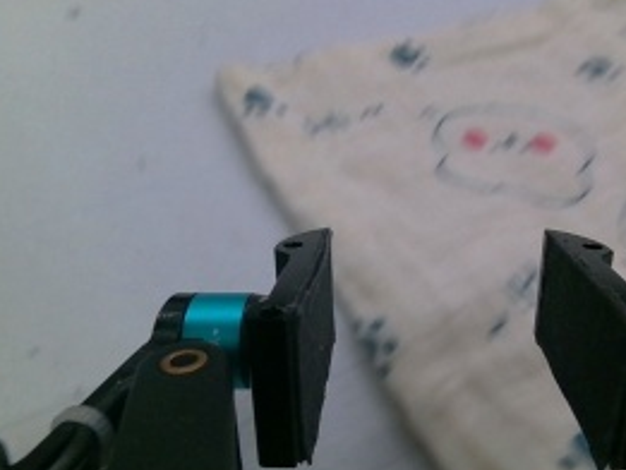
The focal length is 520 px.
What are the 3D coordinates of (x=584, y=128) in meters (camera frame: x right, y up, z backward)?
(0.102, 0.040, -0.185)

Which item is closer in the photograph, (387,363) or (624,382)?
(624,382)

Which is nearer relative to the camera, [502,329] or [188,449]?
[188,449]

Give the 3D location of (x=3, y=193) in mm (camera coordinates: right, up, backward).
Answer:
(-91, 12, -169)

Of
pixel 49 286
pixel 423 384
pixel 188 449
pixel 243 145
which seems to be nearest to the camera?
pixel 188 449

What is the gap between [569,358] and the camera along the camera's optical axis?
8.4 cm

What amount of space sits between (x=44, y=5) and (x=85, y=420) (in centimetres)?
22.6

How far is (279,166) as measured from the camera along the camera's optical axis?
6.85 inches

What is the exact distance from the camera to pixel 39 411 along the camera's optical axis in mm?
125

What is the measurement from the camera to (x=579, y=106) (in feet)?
0.63

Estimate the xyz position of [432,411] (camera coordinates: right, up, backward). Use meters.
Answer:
(0.028, -0.042, -0.120)

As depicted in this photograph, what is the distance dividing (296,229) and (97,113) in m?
0.09

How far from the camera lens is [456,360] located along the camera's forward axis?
127 mm

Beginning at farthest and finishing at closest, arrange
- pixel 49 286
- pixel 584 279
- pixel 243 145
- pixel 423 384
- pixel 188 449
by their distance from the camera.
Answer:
pixel 243 145
pixel 49 286
pixel 423 384
pixel 584 279
pixel 188 449

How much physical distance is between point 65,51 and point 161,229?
104 mm

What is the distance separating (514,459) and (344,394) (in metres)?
0.04

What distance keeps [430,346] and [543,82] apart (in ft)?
0.43

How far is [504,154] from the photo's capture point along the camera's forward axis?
176 mm

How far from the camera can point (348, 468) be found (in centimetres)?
11.3

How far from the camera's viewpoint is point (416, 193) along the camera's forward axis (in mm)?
165

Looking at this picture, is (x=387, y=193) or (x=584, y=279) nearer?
(x=584, y=279)

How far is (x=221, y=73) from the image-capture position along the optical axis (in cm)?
20.7
